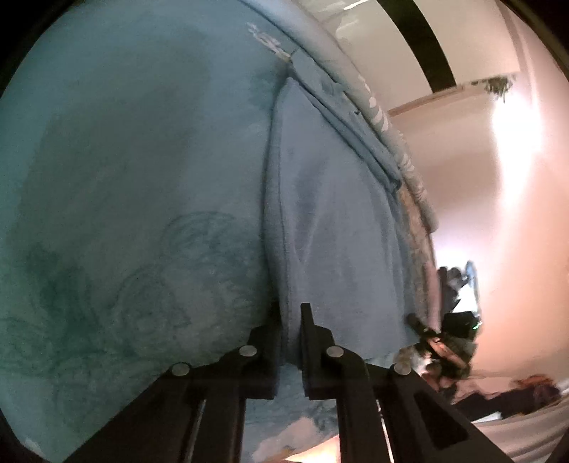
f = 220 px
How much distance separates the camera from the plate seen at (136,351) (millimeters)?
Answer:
This photo doesn't show any plate.
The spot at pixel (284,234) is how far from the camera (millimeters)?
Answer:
125 millimetres.
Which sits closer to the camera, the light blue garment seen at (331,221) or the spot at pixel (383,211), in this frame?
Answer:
The light blue garment seen at (331,221).
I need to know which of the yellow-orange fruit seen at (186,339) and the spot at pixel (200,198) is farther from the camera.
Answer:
This photo doesn't show any yellow-orange fruit.
